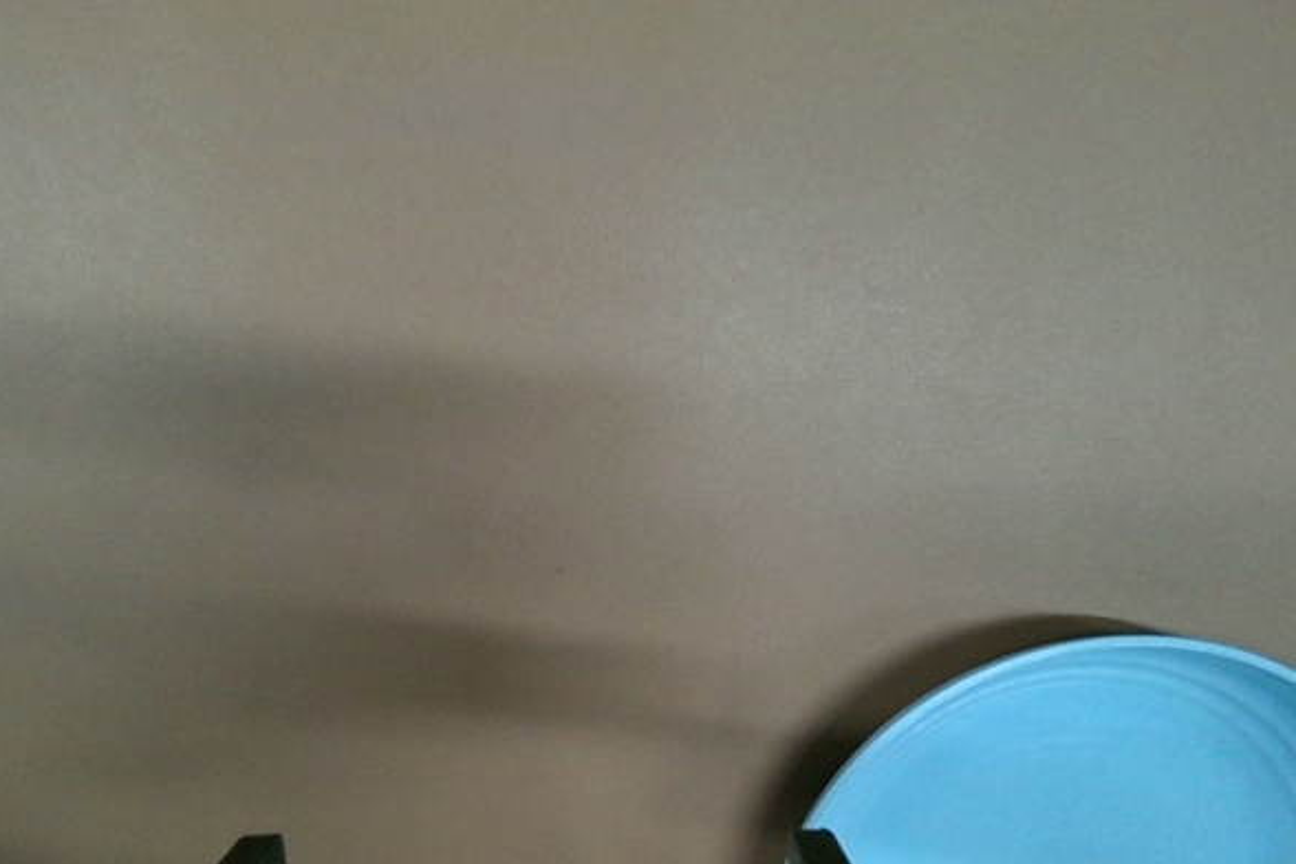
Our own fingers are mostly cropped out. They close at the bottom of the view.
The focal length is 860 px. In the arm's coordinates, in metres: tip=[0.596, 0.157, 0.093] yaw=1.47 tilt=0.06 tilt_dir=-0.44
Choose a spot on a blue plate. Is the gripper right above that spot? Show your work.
Blue plate: pixel (988, 792)
Where the gripper would land: (562, 675)
Error right in the picture: about 0.130 m
Error up in the picture: about -0.037 m
Picture right, in the arm's axes = (cos(yaw), sin(yaw)) = (cos(1.47), sin(1.47)) = (0.101, 0.995)
Picture up, in the arm's axes = (-sin(yaw), cos(yaw)) = (-0.995, 0.101)
Move = error right * picture right + error up * picture up = 0.130 * (0.101, 0.995) + (-0.037) * (-0.995, 0.101) = (0.050, 0.126) m
New position = tip + move = (0.596, 0.157) + (0.050, 0.126) = (0.646, 0.283) m
Length of the move = sqrt(0.050^2 + 0.126^2) = 0.136 m
Lined up (within 0.02 m)? 0.136 >= 0.02, so no
